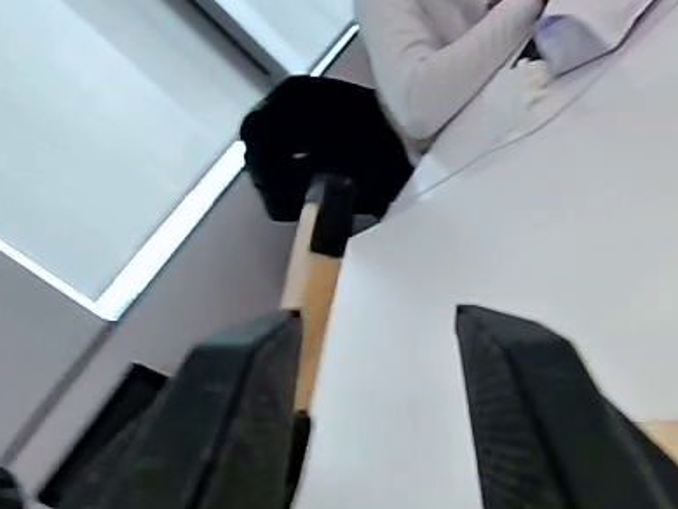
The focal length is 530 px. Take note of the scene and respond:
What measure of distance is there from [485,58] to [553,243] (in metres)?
0.560

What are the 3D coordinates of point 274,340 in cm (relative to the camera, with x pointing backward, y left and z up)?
(-8.1, 1.0, -1.3)

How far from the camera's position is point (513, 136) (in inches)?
23.19

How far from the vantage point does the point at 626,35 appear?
53.4 cm

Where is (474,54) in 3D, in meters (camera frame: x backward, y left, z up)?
(-0.842, -0.210, 0.305)

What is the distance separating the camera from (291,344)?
9.1 cm

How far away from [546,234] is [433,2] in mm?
738

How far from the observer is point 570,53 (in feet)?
1.876

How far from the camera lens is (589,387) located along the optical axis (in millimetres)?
63

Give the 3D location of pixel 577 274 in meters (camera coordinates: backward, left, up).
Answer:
(-0.323, -0.148, -0.013)

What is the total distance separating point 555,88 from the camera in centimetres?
59.0

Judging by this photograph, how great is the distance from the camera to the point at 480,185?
1.869ft

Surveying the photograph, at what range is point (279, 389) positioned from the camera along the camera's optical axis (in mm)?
82

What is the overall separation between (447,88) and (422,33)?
0.137 metres

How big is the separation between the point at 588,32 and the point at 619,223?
295 millimetres

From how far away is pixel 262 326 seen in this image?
85 millimetres
